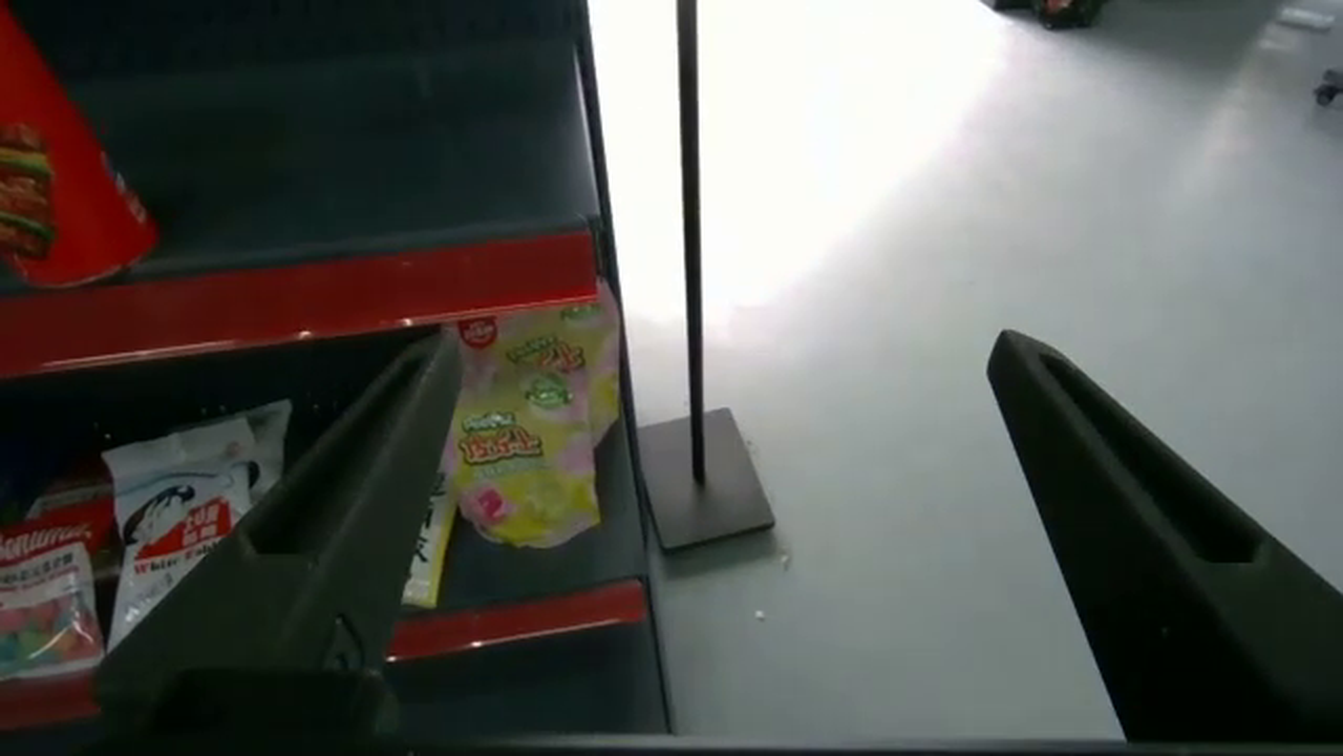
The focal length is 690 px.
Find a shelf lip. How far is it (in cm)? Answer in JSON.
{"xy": [95, 326], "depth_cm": 35.5}
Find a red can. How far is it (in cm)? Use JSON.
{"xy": [76, 227], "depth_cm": 33.6}
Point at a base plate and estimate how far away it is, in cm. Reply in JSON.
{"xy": [706, 513], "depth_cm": 127.9}
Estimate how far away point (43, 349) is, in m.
0.35
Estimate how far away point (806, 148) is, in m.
2.15
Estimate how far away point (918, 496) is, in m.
1.35
